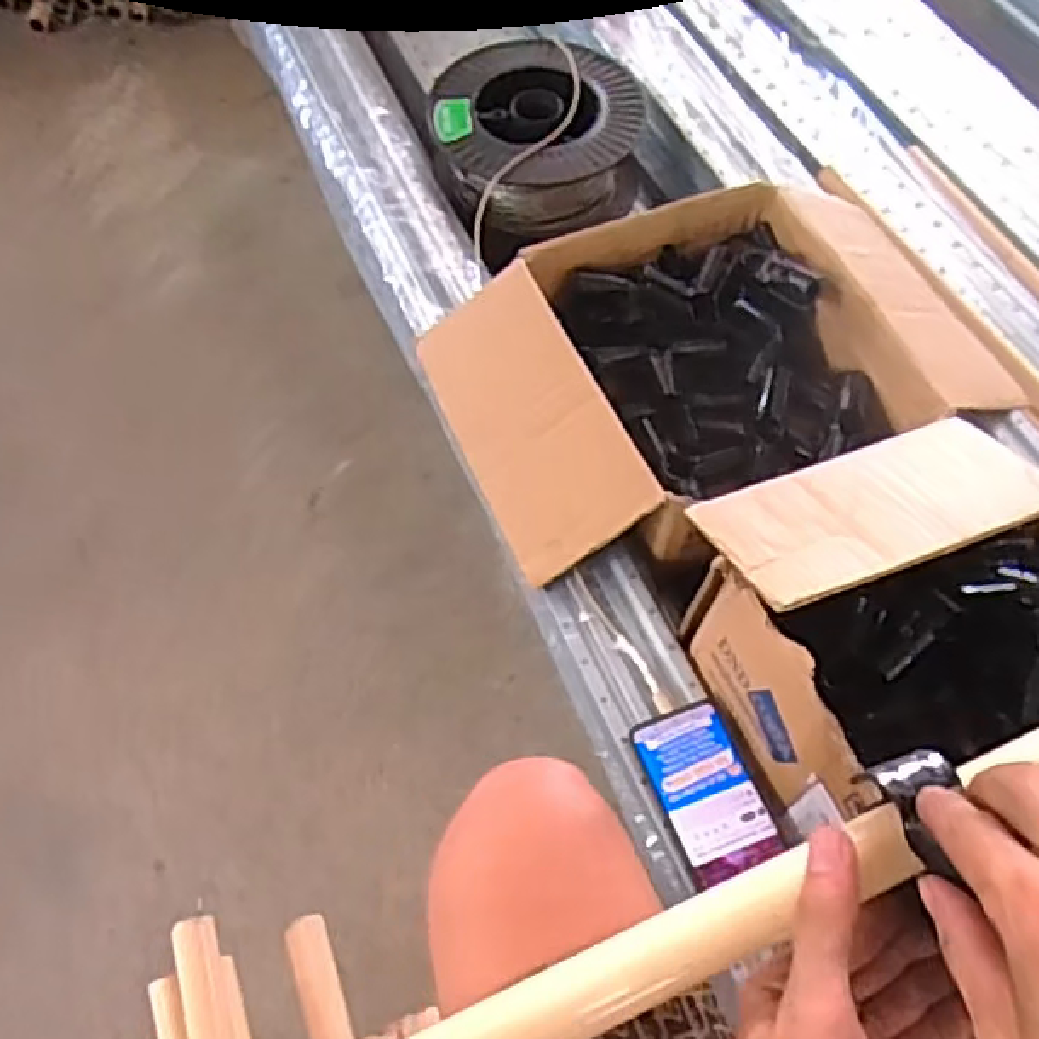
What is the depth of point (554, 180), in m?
1.120
